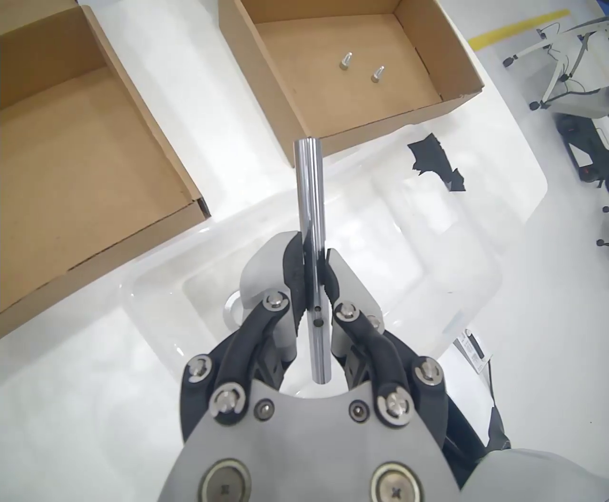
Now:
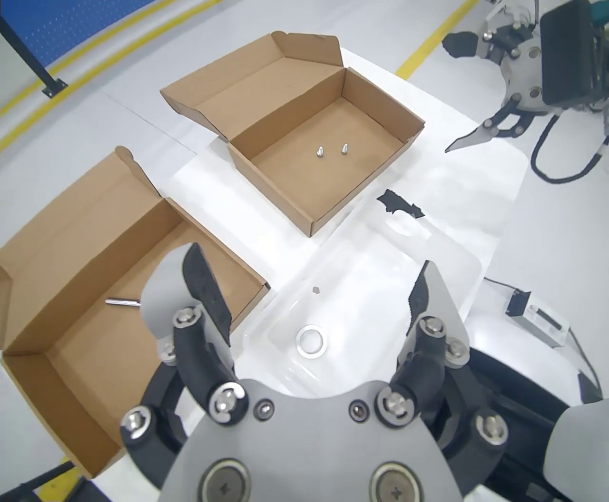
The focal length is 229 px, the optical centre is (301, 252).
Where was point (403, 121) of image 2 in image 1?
[459, 74]
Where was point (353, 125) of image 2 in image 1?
[396, 52]
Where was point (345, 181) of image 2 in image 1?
[364, 115]
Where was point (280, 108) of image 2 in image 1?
out of view
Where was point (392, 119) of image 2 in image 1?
[446, 66]
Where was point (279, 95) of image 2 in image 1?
out of view
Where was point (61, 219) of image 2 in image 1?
out of view
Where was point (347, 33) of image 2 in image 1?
out of view
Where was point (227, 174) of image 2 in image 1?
[202, 29]
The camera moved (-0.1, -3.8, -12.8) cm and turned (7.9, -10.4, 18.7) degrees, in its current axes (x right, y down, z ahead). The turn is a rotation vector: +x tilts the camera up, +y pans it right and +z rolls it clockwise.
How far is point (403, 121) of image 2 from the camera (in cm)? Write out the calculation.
In image 1: (459, 74)
Lens distortion: too large to triangulate
Estimated depth ≈ 46.3 cm
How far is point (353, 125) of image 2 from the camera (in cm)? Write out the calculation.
In image 1: (396, 52)
Lens distortion: too large to triangulate
Estimated depth ≈ 51.0 cm
